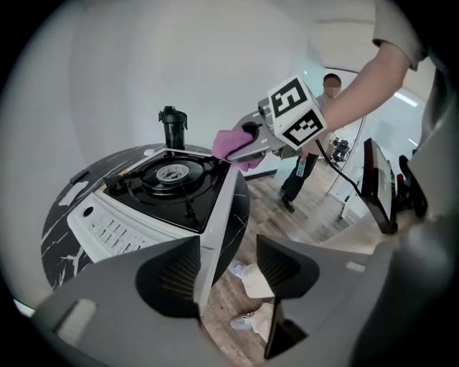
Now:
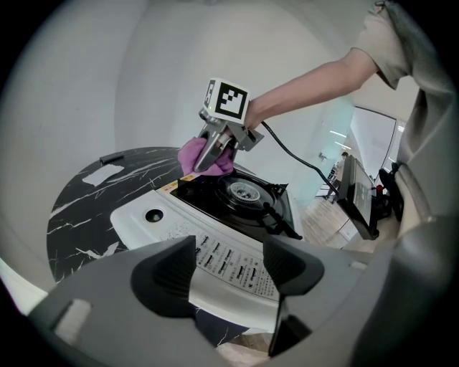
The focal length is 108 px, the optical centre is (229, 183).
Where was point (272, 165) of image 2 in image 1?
hidden
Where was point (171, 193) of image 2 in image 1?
[103, 191]
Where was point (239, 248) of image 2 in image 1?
[136, 228]
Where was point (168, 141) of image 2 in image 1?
[131, 141]
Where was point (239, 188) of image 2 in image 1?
[170, 171]
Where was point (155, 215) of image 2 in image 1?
[89, 211]
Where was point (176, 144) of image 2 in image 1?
[136, 143]
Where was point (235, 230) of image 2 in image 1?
[139, 212]
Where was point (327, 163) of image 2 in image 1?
hidden
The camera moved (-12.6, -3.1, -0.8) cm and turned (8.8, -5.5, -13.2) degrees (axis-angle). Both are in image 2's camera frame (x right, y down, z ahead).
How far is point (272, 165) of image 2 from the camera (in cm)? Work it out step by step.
In image 1: hidden, so can't triangulate
Depth ≈ 126.0 cm
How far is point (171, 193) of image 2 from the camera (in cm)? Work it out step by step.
In image 1: (103, 191)
Lens distortion: too large to triangulate
Depth ≈ 16.4 cm
